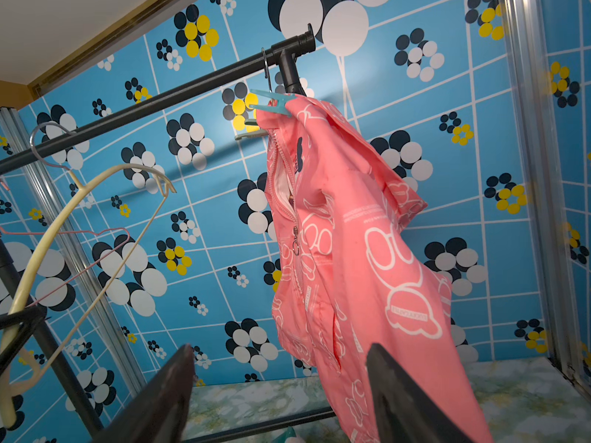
Pushing the teal clothespin at pixel (278, 109) to the pink jacket at pixel (359, 294) moves it, in depth from the camera, closer
Direction to move the gripper sideways, toward the pink jacket at pixel (359, 294): right.
For the pink jacket at pixel (359, 294) versus the teal clothespin at pixel (278, 109) in the camera frame, the vertical direction is down.
